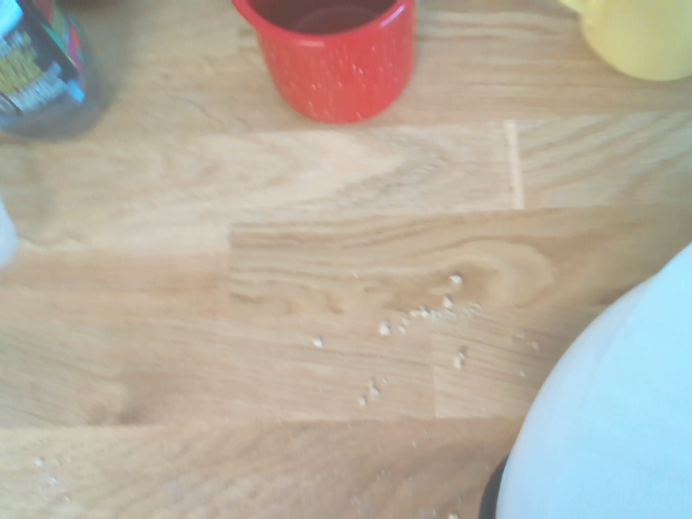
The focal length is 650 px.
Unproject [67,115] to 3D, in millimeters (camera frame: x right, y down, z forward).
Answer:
(-145, -72, 341)

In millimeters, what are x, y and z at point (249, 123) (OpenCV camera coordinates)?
(-53, -70, 352)

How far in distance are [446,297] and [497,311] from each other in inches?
0.98

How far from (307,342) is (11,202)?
0.176 meters

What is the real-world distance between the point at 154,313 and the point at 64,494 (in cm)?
9.0

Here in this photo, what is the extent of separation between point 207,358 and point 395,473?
0.102 metres

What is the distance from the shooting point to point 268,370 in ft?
1.013

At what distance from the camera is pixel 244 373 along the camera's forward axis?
309 mm

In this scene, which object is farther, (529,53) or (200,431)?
(529,53)

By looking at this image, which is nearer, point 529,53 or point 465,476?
point 465,476

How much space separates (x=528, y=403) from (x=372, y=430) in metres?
0.071

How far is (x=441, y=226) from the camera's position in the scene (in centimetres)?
32.5

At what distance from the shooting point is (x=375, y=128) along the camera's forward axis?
1.134ft

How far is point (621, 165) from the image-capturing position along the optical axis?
32.7 cm

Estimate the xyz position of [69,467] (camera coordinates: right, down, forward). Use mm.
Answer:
(-128, 98, 303)

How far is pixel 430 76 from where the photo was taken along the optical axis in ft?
1.159

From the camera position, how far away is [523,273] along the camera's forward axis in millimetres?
313

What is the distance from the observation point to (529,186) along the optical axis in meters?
0.328

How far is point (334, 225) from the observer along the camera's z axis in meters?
0.330

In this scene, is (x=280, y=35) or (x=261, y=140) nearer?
(x=280, y=35)
